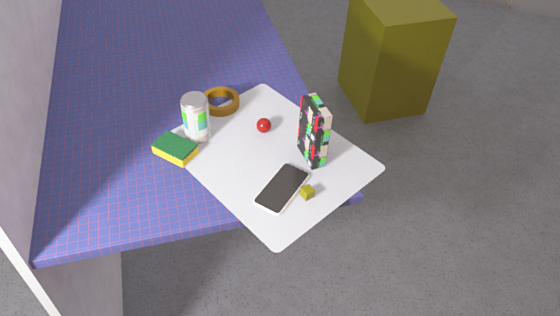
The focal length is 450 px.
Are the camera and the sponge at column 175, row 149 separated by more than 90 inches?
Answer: no
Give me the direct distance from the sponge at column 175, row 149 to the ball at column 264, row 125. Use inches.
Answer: 9 inches
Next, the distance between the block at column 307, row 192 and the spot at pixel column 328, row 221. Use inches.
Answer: 47 inches
